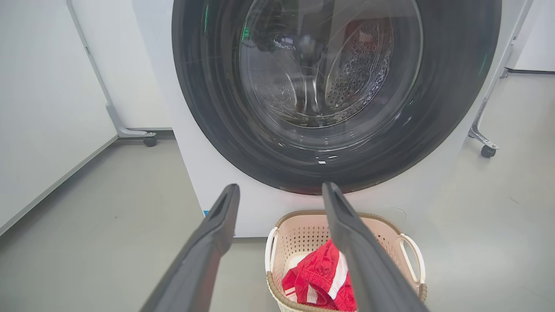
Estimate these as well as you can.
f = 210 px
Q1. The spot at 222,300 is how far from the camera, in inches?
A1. 17.9 inches

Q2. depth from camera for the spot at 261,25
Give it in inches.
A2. 13.7 inches

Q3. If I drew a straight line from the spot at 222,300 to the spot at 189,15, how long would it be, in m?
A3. 0.530 meters

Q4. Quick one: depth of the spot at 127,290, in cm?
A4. 43.2 centimeters

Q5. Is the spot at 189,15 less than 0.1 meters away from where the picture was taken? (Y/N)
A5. N

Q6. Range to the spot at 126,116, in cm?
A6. 106.1 centimeters

